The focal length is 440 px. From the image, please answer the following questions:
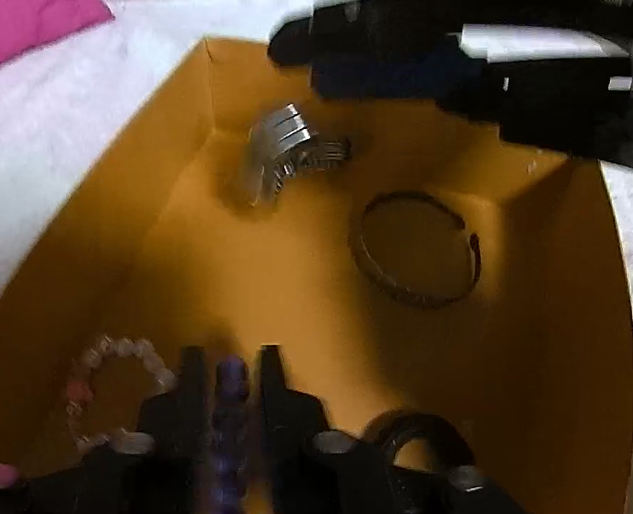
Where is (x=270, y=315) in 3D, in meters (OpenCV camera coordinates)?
(-0.018, 0.023, 0.175)

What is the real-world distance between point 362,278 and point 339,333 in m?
0.029

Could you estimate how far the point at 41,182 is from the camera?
20.6 cm

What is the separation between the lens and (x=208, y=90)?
210mm

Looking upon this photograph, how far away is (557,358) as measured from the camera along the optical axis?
0.540ft

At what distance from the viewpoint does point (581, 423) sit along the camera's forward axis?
0.424 ft

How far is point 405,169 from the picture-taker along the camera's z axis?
226mm

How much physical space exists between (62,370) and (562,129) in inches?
7.68

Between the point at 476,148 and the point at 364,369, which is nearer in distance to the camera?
the point at 364,369

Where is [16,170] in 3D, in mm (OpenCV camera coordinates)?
(-172, -51, 209)

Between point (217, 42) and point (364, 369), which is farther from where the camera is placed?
point (217, 42)

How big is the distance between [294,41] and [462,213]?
136 mm

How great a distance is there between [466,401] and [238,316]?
0.323 ft

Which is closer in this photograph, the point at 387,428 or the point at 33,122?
the point at 387,428

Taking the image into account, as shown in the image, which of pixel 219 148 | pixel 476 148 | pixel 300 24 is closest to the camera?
pixel 300 24

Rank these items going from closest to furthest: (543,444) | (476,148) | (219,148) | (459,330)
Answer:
1. (543,444)
2. (459,330)
3. (476,148)
4. (219,148)

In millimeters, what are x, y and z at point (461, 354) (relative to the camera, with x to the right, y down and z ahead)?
(61, 40, 175)

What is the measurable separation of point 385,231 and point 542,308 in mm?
86

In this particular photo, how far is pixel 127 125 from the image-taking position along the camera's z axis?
0.149 m

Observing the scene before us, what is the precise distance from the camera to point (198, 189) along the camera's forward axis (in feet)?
0.686

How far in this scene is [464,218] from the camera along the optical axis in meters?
0.218

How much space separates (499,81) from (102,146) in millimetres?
209

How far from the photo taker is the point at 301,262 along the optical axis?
0.191m
